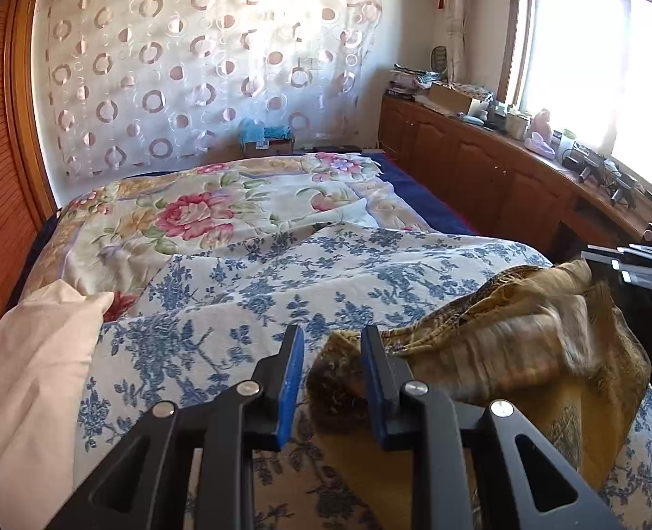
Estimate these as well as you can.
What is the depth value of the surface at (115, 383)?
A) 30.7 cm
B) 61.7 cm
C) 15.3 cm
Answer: C
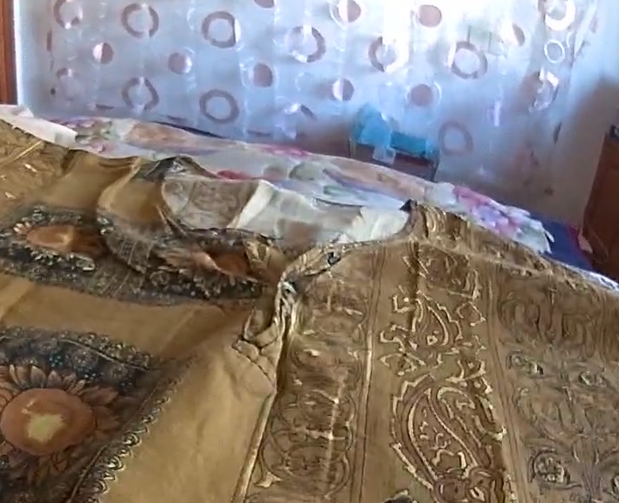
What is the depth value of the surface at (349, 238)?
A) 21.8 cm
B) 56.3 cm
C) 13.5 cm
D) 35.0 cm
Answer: D
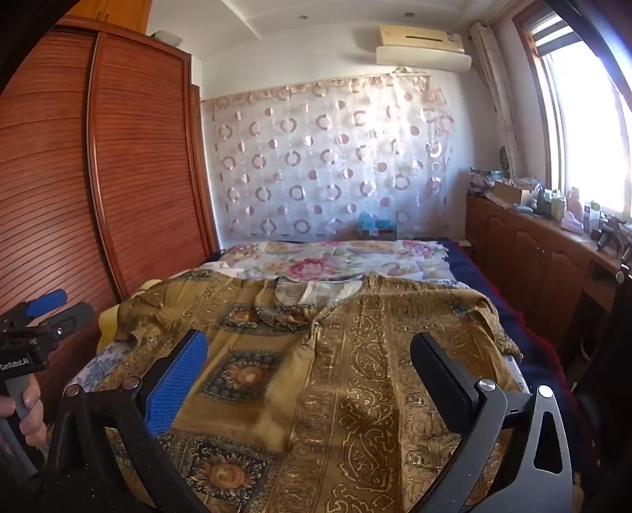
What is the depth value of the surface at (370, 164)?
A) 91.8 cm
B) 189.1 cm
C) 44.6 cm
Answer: B
